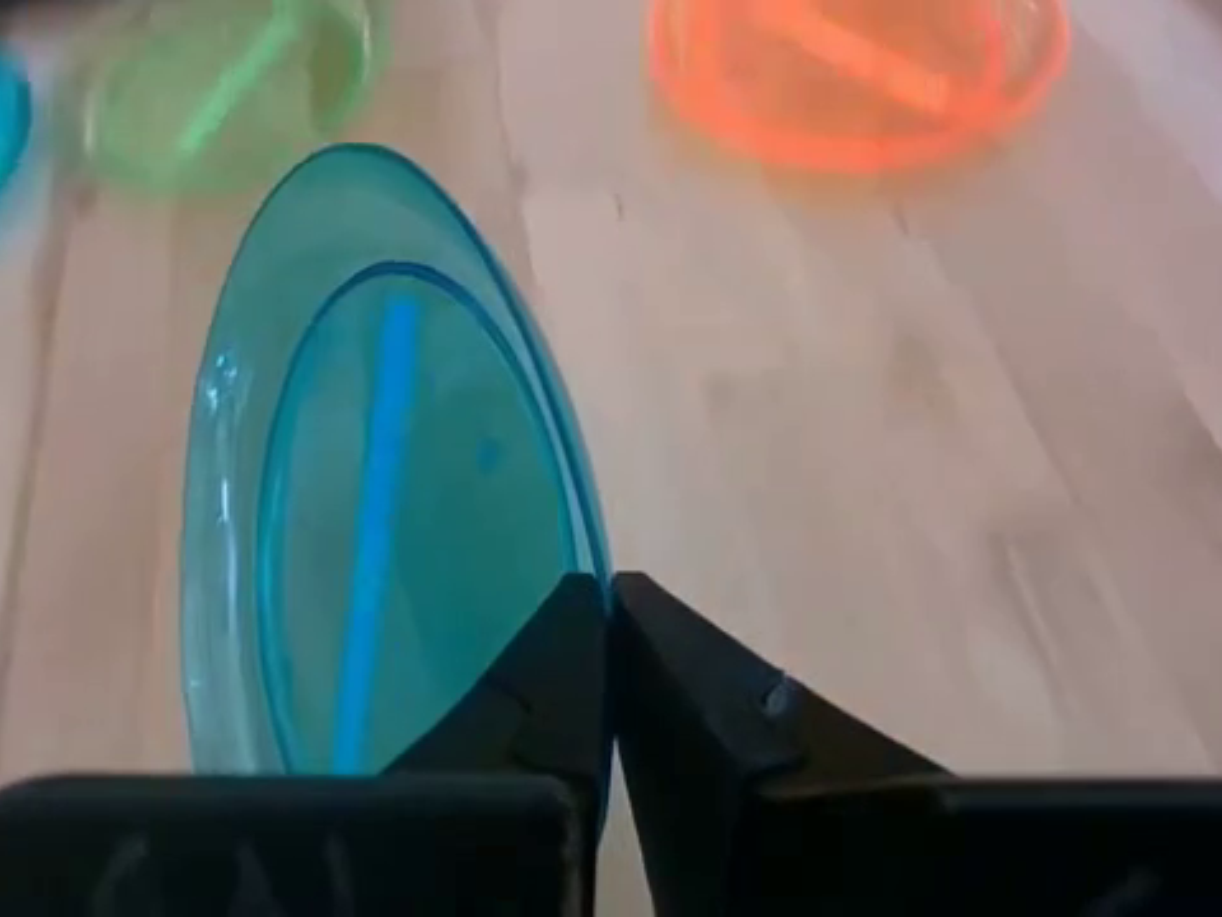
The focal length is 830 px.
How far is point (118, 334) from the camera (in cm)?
31.0
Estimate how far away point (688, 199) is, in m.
0.306
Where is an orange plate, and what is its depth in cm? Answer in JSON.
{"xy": [861, 67], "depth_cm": 32.6}
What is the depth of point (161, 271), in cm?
32.3
